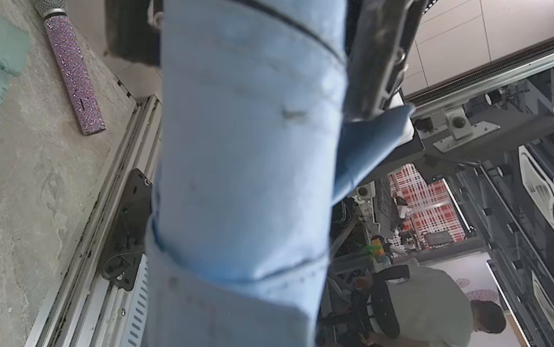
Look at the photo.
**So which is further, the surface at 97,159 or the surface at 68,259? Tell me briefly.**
The surface at 97,159 is farther.

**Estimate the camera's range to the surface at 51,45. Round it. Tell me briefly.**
About 54 centimetres.

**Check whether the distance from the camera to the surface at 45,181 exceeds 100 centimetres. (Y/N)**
N

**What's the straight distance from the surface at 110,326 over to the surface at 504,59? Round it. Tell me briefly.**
Approximately 87 centimetres.

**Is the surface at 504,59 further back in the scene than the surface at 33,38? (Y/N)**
Y

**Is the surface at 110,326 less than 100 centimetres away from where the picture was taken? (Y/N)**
Y

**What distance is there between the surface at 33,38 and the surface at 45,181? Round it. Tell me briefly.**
Best guess: 22 centimetres.

